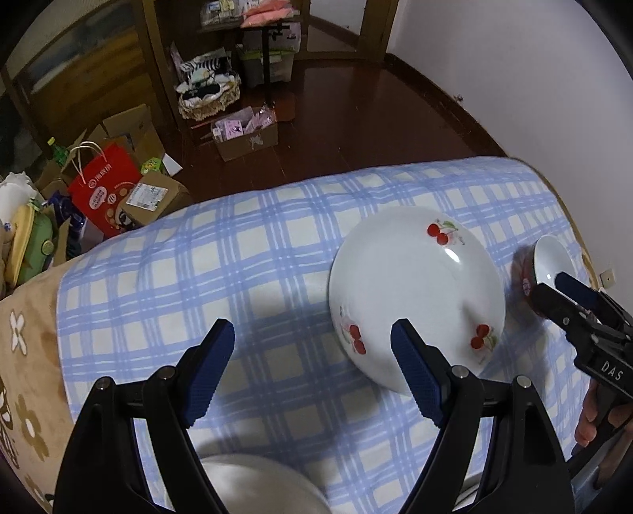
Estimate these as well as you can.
What's the camera depth reading for the surface at x=347, y=161, in inches? No need to be exact.

35 in

How do the surface at x=469, y=199 and the surface at x=131, y=327 compare, which is closer to the camera?

the surface at x=131, y=327

Find out if the surface at x=433, y=310 is farther than 4 in from the camera
Return a boolean.

true

Checking: how far is the surface at x=381, y=376 from my camera right now, in inches? No need to be exact.

7 in

Depth reading at the surface at x=497, y=149, in inches? No need to be exact.

39 in

